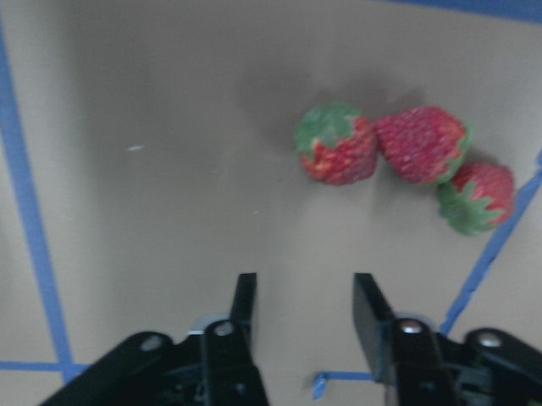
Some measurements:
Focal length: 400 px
Need to know: does aligning with the strawberry at (335, 139) require a leftward move of the jaws?
Answer: no
Using the camera on my hand, how far up or down is the strawberry at (335, 139) from where I point (millimetres)?
Answer: 63 millimeters up
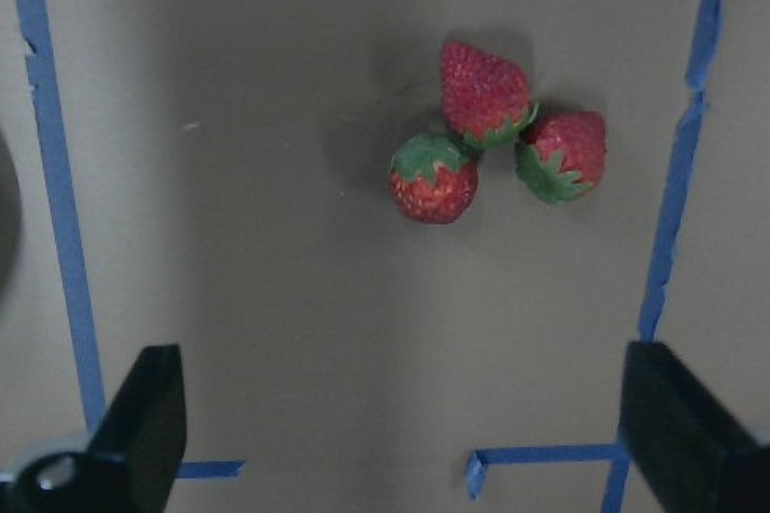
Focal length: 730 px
Need to know: does aligning with the strawberry at (435, 174) require a leftward move of the jaws?
Answer: no
Using the camera on my hand, how far up or down is the strawberry at (435, 174) from where I point (millimetres)?
Answer: 23 millimeters up
